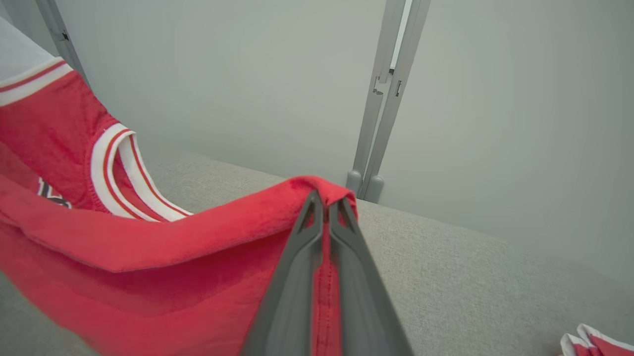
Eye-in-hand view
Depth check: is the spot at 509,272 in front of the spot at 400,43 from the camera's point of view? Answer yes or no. yes
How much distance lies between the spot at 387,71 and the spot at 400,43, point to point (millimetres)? approx. 61 mm
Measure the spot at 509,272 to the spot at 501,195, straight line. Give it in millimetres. approx. 359 mm
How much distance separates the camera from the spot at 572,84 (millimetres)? approx. 448 mm
